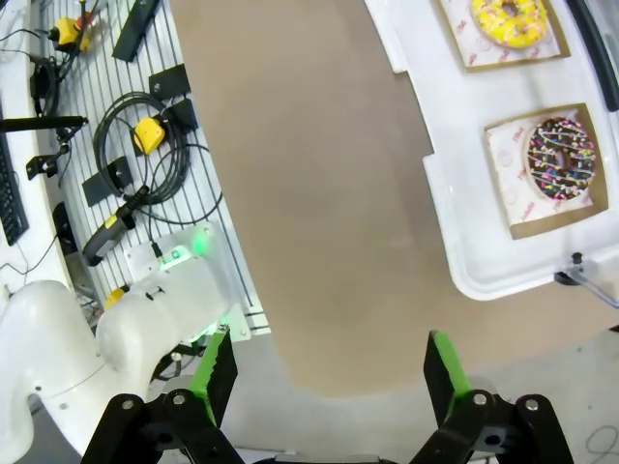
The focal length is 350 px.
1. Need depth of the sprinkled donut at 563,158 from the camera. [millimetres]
The distance from the camera to the sprinkled donut at 563,158 is 310 mm.
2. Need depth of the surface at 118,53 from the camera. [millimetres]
The distance from the camera to the surface at 118,53 is 581 mm.
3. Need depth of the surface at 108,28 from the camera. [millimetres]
The distance from the camera to the surface at 108,28 is 596 mm.
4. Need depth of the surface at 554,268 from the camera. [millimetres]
The distance from the camera to the surface at 554,268 is 353 mm.
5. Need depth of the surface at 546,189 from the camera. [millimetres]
The distance from the camera to the surface at 546,189 is 323 mm.
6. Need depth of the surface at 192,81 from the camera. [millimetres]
The distance from the camera to the surface at 192,81 is 430 mm.
